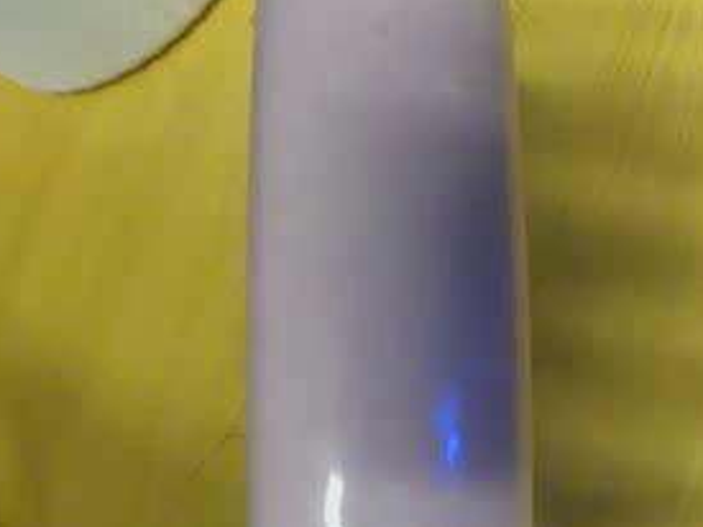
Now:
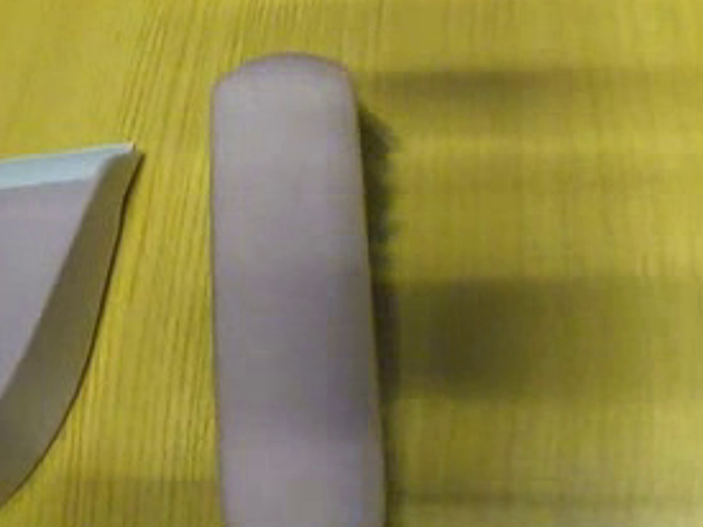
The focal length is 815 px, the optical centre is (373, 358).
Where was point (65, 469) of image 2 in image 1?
hidden
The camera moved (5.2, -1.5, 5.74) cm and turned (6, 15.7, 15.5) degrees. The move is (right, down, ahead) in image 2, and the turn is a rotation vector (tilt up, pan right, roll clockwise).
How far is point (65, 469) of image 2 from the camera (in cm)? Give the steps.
Match in image 1: hidden, so can't triangulate
Depth by eye ≈ 21.4 cm
